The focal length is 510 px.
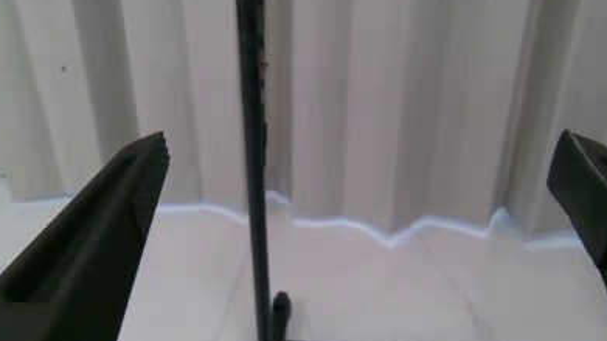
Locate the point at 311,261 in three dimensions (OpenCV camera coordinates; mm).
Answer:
(21, 219, 1212)

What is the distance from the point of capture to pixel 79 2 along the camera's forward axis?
1130 mm

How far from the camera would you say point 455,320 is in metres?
1.051

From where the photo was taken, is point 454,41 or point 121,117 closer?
point 454,41

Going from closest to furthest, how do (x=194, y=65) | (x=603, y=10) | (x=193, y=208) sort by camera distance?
1. (x=603, y=10)
2. (x=194, y=65)
3. (x=193, y=208)

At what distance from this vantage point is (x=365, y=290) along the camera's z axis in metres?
1.126

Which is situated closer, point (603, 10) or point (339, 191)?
point (603, 10)

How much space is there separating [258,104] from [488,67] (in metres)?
0.686

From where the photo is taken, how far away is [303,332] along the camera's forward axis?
40.16 inches

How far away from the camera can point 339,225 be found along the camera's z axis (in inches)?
52.41

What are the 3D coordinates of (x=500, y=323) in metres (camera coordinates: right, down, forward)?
(0.416, 0.322, 1.043)

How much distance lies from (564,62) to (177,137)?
922 mm

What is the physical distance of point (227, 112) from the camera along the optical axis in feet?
3.978

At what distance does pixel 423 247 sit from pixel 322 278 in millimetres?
281

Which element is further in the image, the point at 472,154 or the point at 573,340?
the point at 472,154

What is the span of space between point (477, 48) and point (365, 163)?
37.2cm

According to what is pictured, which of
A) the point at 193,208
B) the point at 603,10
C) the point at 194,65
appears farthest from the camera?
the point at 193,208

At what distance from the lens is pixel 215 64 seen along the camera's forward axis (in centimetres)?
116.2

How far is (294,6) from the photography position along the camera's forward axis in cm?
109.7

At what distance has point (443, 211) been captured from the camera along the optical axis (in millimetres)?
1322

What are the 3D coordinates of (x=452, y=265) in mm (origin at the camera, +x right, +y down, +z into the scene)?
(361, 231, 1202)

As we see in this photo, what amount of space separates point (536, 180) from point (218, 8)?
84.6 centimetres

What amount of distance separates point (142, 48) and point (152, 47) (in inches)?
1.07
